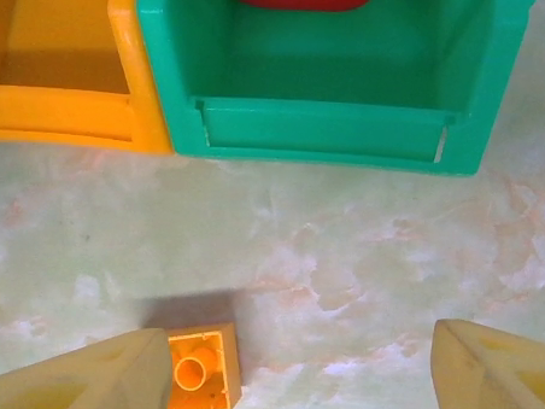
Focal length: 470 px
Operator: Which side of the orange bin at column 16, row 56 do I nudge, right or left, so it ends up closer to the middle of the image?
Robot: Left.
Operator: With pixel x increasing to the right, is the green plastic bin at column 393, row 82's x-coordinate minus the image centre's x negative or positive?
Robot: Positive.
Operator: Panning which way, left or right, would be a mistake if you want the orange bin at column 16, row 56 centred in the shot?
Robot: Right.
